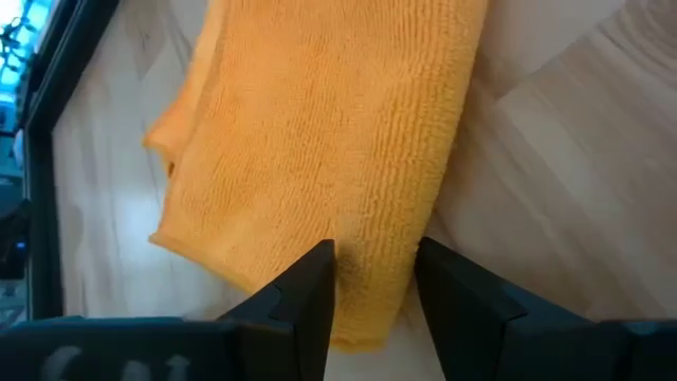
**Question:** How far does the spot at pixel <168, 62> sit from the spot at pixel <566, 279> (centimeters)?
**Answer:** About 24.1cm.

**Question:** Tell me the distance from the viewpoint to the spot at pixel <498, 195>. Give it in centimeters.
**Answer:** About 9.6cm.

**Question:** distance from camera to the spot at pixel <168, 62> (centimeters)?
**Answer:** About 22.1cm.

